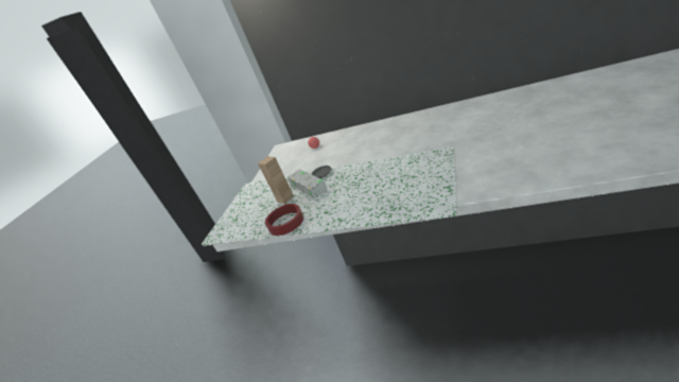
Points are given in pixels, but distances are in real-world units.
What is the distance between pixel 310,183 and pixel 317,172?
10 centimeters
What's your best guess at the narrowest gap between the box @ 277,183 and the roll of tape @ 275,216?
4 centimeters
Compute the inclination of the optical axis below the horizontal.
30 degrees
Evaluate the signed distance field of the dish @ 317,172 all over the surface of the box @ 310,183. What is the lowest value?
1 centimeter
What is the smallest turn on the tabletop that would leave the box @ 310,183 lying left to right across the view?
54 degrees
